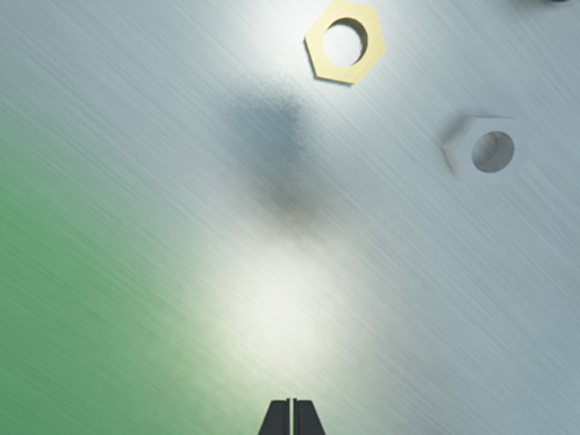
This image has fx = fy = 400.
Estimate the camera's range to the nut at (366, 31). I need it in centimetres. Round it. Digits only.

14

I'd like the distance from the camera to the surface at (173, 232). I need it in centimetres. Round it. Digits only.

18

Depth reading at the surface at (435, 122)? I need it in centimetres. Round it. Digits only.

16

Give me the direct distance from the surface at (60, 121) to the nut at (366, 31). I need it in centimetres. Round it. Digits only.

13

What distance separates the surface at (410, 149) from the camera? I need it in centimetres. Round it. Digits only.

17

